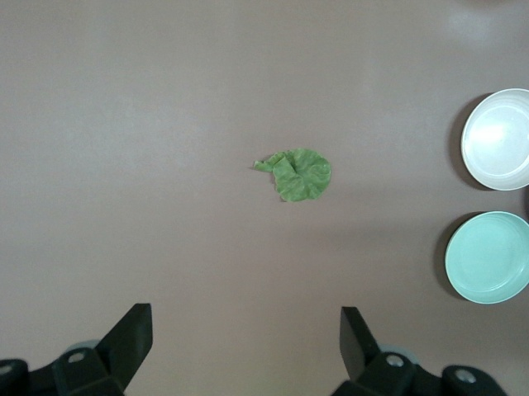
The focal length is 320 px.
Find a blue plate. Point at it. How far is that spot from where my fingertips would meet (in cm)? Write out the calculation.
Where the fingertips would meet: pixel (246, 322), depth ~ 16.4 cm
Blue plate: pixel (488, 251), depth ~ 67.1 cm
Ahead = object depth - fingertip depth = 67.1 - 16.4 = 50.7 cm
Right of the fingertips ~ 47.7 cm
Down from the fingertips ~ 4.3 cm
Distance = sqrt(ahead**2 + right**2 + down**2) = sqrt(50.7**2 + 47.7**2 + 4.3**2) = 69.7 cm
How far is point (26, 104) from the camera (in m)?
0.593
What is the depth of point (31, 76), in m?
0.588
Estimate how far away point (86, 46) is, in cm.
58.7
